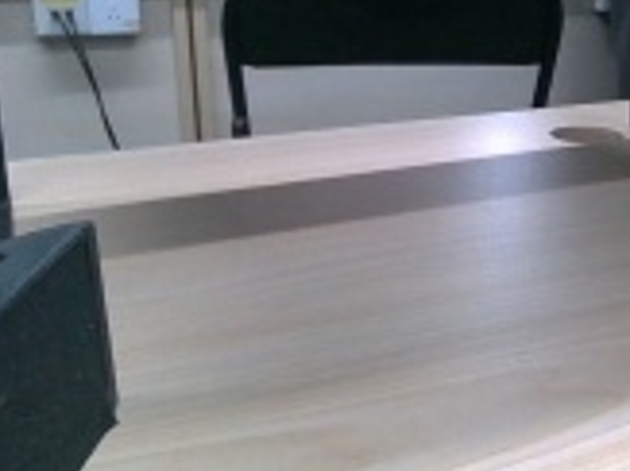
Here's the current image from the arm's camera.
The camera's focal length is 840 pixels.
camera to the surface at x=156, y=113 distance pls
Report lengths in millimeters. 1619 millimetres
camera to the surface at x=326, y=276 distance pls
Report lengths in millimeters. 344 millimetres
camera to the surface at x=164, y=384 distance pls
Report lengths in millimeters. 271 millimetres
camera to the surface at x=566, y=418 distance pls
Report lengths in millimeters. 234 millimetres
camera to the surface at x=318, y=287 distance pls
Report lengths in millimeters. 333 millimetres
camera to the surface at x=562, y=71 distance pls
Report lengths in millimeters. 1823 millimetres
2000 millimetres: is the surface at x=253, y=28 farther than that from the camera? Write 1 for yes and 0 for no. 0
